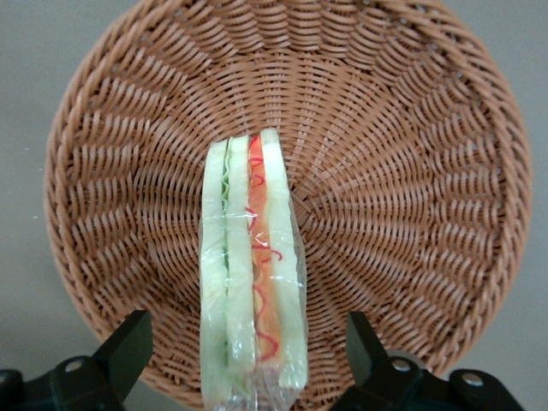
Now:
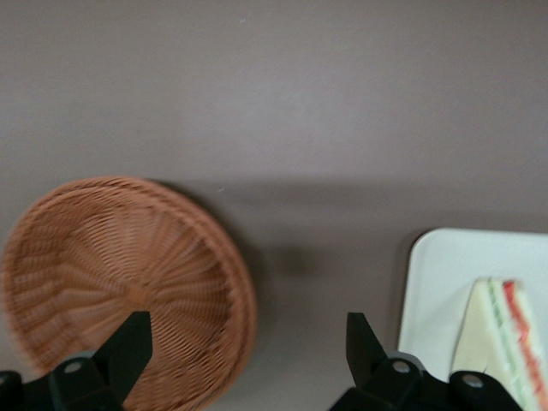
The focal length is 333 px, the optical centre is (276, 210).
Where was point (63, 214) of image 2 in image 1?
[227, 22]
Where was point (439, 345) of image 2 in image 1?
out of view
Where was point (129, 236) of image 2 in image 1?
[306, 110]
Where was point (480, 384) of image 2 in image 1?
on the gripper
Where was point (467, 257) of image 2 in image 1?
out of view
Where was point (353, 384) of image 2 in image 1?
on the gripper
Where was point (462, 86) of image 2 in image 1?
out of view
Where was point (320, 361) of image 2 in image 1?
hidden
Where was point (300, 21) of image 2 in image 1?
out of view
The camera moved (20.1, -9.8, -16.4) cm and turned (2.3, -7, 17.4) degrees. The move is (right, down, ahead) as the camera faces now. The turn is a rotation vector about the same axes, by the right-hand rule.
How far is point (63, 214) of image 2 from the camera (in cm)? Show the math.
In image 1: (227, 22)
Lens distortion: small
Corrected for the turn = (227, 22) rotated by (-2.3, 7, -17.4) degrees = (218, 59)
Parallax in x = 218 − 63 = 155 px
Pixels from centre = 218 − 276 = -58 px
Depth = (focal length × move right − pixels from centre × move ahead) ÷ parallax = (333 × 20.1 − (-58) × (-16.4)) ÷ 155 = (6693.3 − 951.2) ÷ 155 = 5742.1 ÷ 155 = 37.0 cm
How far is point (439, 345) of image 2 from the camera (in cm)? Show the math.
In image 1: out of view, so can't triangulate
Estimated depth ≈ 40.0 cm
